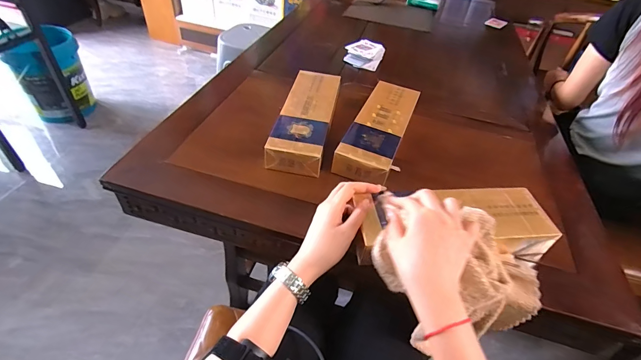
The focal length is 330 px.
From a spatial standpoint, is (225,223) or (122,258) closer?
(225,223)

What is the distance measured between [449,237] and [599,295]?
9.86 inches

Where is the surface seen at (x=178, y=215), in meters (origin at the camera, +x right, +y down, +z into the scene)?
(-0.222, 0.056, 0.520)

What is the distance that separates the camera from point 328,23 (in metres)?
1.014

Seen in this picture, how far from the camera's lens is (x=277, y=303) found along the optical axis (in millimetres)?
370

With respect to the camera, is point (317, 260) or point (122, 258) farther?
point (122, 258)

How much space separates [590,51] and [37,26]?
191.5 centimetres

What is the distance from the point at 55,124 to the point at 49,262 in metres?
0.802

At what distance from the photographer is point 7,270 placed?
1206mm

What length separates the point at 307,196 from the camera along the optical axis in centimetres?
56.1

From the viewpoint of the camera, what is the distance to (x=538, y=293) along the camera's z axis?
414 millimetres

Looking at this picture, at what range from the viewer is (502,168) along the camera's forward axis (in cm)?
59.8

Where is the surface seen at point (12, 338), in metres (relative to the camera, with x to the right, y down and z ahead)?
(-0.948, 0.489, 1.023)

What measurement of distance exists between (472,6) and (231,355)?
206.7 centimetres

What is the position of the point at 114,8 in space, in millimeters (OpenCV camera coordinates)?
(-1438, -1197, 2319)

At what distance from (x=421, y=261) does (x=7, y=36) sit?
173.3 centimetres

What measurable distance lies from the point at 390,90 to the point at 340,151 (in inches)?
9.08

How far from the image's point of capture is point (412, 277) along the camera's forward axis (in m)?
0.341

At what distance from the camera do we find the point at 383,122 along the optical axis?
58.4 centimetres

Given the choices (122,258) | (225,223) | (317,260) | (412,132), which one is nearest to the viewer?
(317,260)

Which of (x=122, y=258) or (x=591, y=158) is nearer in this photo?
(x=591, y=158)

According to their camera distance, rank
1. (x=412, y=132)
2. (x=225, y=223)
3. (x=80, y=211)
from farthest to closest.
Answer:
(x=80, y=211) → (x=412, y=132) → (x=225, y=223)

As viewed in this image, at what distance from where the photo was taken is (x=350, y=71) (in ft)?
2.747
